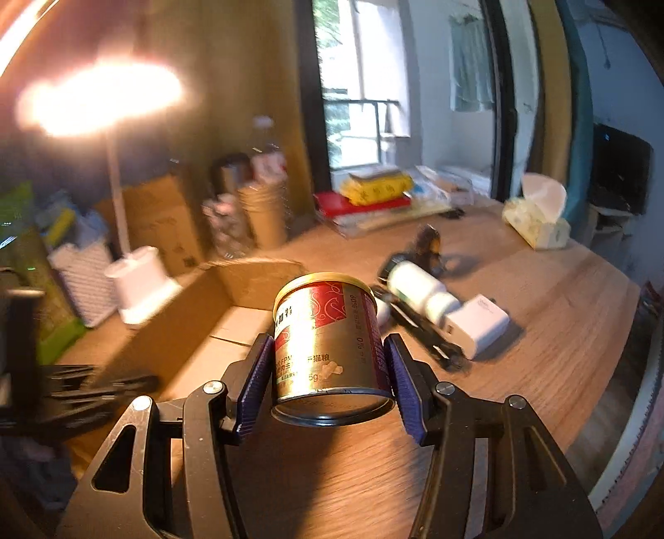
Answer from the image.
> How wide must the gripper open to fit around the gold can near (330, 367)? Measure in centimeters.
4.5 cm.
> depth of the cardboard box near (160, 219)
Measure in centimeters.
33.6 cm.
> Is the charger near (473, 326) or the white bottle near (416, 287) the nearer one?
The charger.
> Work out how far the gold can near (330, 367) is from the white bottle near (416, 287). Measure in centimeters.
18.3 cm.
